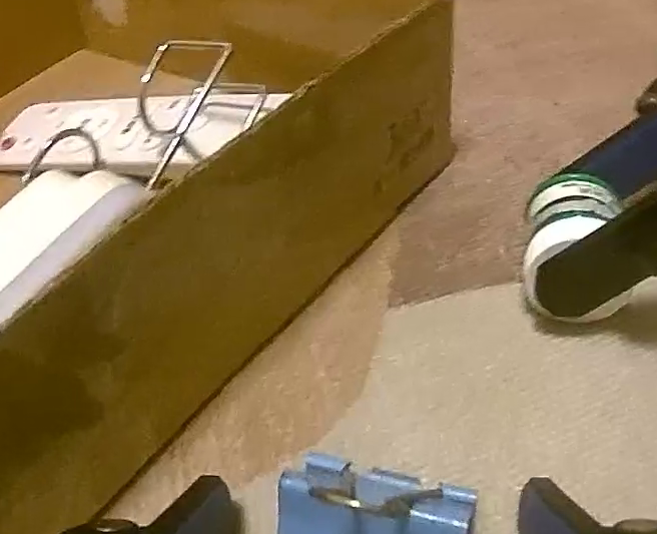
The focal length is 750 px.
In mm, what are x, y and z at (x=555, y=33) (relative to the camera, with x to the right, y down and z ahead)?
(106, -112, 331)

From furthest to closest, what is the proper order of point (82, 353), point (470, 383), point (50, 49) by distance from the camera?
point (50, 49) > point (470, 383) > point (82, 353)

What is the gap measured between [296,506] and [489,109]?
0.19 m

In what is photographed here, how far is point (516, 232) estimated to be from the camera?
231 millimetres

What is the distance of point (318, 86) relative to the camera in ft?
0.57

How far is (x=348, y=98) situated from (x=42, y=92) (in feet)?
0.65

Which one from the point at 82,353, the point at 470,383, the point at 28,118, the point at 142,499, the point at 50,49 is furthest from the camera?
the point at 50,49

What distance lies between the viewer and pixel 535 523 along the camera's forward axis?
126 mm

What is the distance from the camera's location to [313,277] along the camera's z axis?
207 mm

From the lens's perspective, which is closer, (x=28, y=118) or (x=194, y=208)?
(x=194, y=208)

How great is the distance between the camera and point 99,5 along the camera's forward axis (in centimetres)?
32.8

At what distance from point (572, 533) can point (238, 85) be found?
0.776 feet

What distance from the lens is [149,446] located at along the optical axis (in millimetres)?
170

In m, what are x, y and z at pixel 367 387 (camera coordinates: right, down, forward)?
(0.010, 0.031, 0.190)

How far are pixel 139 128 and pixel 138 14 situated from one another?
0.282 feet

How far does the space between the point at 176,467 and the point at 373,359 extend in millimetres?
59

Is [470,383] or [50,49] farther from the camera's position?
[50,49]

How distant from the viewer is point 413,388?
0.621 feet

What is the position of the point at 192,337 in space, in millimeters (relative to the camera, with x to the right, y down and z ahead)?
(-31, 16, 169)

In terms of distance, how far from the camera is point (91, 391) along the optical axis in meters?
0.15

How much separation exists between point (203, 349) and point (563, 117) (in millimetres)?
178

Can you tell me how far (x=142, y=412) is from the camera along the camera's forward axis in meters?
0.16

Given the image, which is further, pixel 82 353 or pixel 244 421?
pixel 244 421
